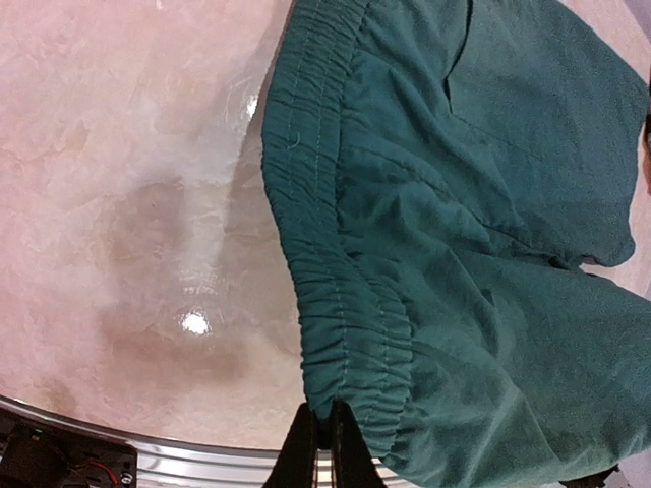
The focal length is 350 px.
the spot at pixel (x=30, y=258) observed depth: 0.192 m.
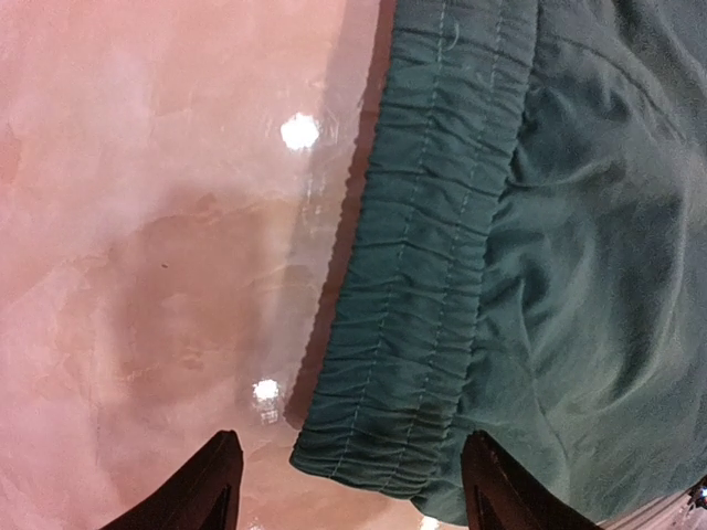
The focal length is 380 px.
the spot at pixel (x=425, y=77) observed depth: 0.102 m.
